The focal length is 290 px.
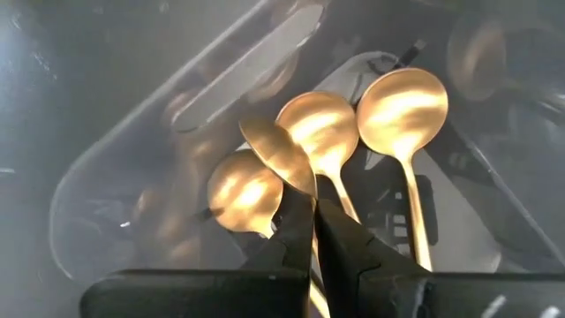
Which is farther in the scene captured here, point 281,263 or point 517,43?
point 517,43

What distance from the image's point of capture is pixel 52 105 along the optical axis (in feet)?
0.501

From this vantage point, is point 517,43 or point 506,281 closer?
point 506,281

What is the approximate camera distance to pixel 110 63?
147 mm

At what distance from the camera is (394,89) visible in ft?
0.404

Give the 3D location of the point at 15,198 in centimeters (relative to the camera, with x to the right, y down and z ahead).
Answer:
(-15.1, 2.0, 15.8)

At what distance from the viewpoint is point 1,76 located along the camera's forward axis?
0.507 ft

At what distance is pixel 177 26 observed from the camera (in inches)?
5.63

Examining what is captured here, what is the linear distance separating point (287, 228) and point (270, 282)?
0.045 m

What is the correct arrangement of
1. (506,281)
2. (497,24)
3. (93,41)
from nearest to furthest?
(506,281)
(497,24)
(93,41)

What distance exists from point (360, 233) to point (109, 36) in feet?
0.512

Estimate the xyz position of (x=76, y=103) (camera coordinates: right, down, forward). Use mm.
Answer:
(-111, -31, 151)

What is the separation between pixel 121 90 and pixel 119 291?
137 mm

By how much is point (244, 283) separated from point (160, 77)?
0.135m

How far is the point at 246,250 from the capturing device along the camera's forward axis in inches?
5.91

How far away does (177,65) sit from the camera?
14.3cm

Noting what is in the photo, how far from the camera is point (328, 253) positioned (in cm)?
8.2
